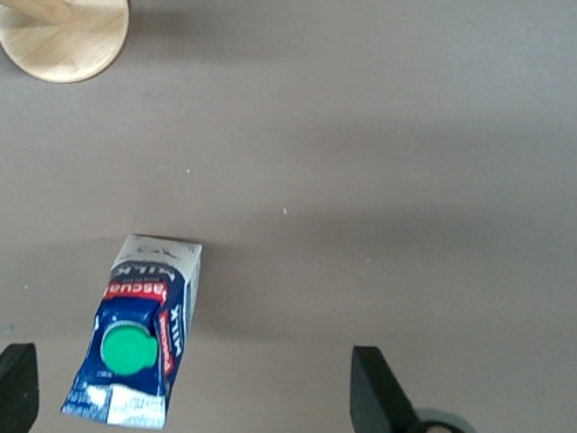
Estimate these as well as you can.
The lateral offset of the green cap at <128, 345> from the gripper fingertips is 5.6cm left.
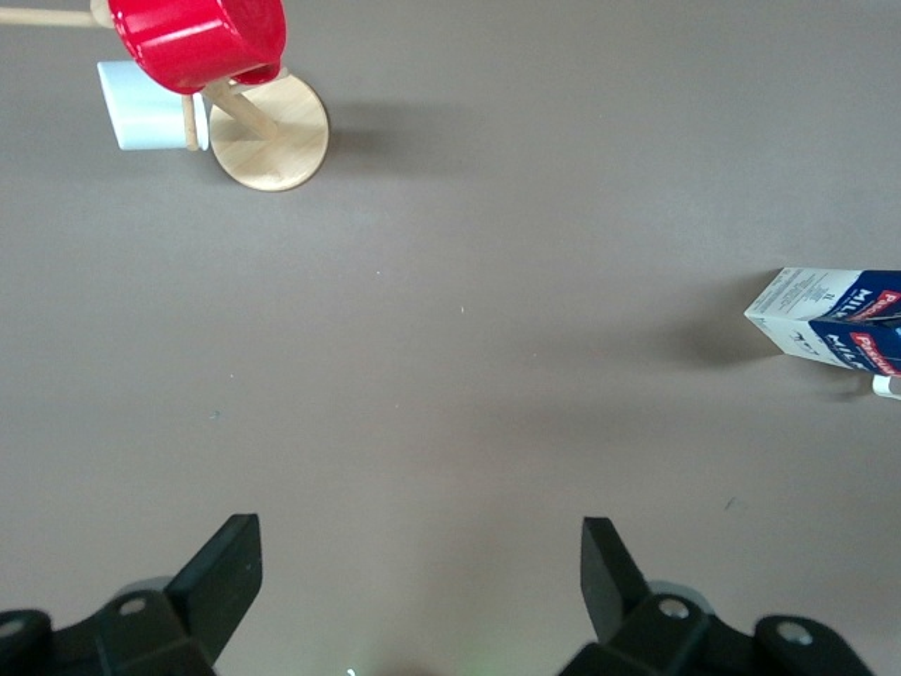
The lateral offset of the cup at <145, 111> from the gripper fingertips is 23.6cm left.
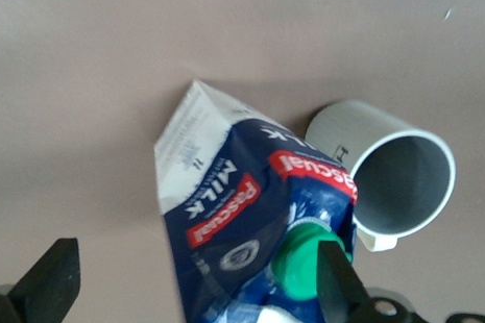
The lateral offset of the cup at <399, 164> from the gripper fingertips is 15.8cm right.
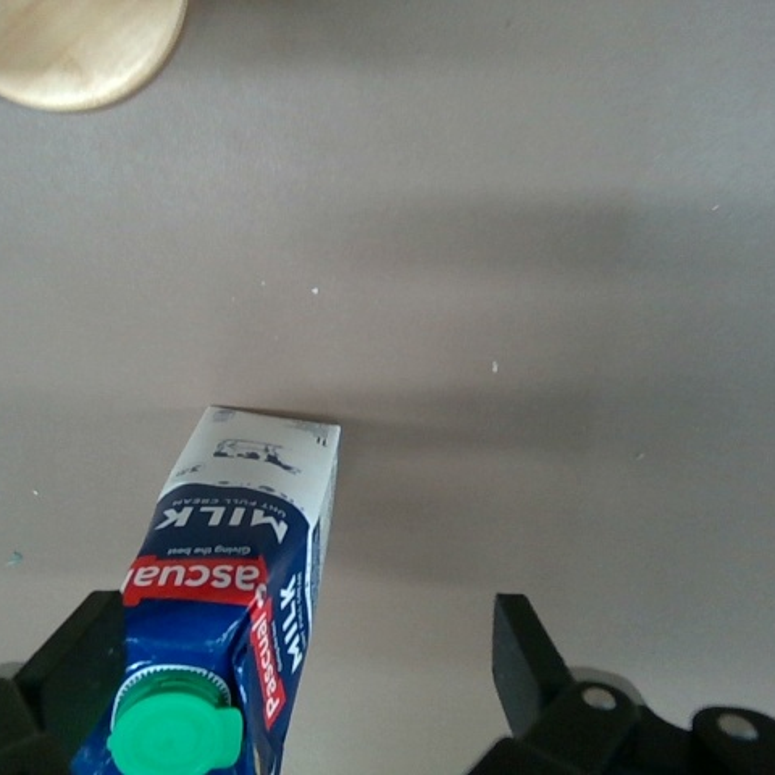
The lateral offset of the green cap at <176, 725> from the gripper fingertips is 3.6cm left.
